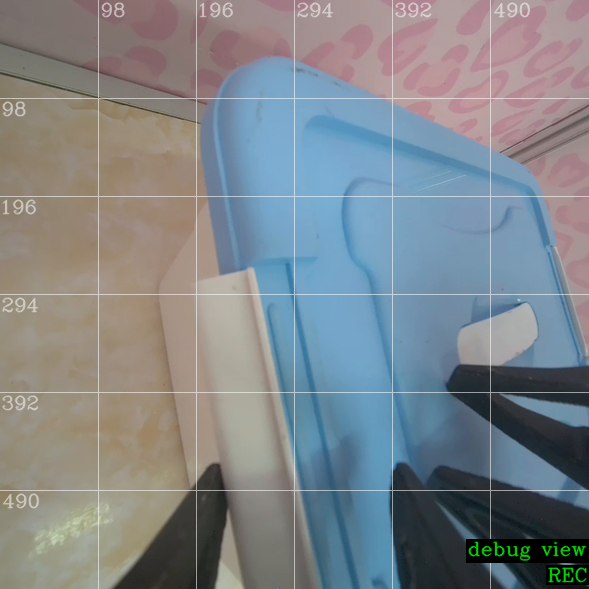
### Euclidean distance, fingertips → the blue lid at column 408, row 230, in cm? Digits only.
10.7

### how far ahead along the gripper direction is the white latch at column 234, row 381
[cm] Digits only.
0.6

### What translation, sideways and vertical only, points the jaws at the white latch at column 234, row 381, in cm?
left: 1.8 / up: 3.0

